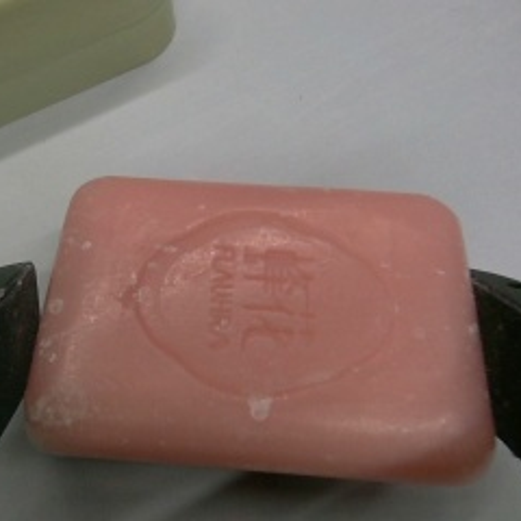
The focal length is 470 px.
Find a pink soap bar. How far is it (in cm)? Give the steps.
Position in the image: (259, 341)
Edges: (45, 313), (478, 343)
Span in the image = √((478 - 45)² + (343 - 313)²) = 434 px
True span ≈ 6.9 cm
Distance from the camera = focal length · true span / span in the image = 470 · 6.9 / 434 = 7.5 cm
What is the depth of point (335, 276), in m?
0.08
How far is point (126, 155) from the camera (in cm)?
12.9
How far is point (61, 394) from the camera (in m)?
0.07
